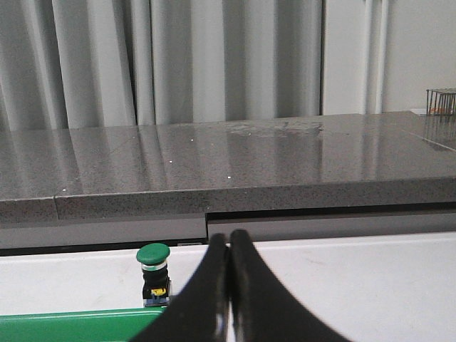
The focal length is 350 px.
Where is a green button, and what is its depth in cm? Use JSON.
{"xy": [154, 253], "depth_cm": 40.2}
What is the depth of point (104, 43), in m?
1.061
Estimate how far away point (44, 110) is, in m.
1.139
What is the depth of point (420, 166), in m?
0.583
